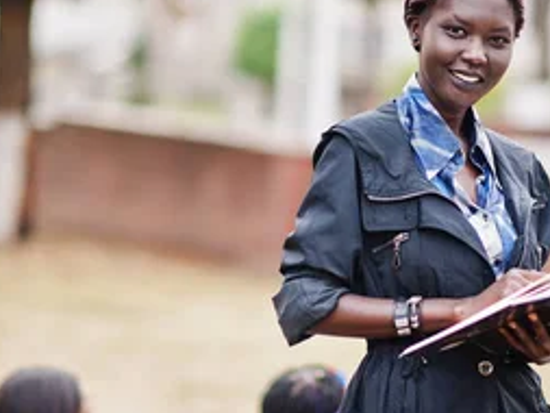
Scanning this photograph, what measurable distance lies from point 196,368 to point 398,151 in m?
9.39

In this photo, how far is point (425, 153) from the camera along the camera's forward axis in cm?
357

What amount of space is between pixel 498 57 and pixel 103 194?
16846 mm

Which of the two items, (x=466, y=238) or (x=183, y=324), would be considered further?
(x=183, y=324)

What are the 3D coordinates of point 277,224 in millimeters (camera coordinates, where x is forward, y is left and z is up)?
(17708, -20, -169)

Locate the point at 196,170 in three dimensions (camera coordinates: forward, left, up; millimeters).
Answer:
(18929, 761, 348)

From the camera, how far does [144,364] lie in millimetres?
12876

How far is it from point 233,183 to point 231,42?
38.3m

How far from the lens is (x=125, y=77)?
5299 centimetres

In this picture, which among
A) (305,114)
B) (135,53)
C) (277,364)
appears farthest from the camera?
(135,53)

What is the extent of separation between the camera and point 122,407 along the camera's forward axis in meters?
11.3

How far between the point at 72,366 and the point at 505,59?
9.35 meters

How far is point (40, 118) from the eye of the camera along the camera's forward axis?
22671 millimetres

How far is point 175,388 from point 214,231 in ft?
21.7

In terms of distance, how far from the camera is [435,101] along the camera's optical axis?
3639 mm

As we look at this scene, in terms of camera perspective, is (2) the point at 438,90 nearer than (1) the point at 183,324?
Yes

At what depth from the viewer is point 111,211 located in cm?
2012

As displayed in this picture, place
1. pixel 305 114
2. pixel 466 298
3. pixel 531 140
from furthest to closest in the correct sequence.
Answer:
pixel 531 140
pixel 305 114
pixel 466 298

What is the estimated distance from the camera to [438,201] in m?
3.52

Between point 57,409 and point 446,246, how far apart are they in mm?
2606

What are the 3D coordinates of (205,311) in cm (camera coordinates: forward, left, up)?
(1531, 55, -83)

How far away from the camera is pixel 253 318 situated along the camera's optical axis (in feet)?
49.5

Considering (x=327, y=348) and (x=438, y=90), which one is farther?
(x=327, y=348)
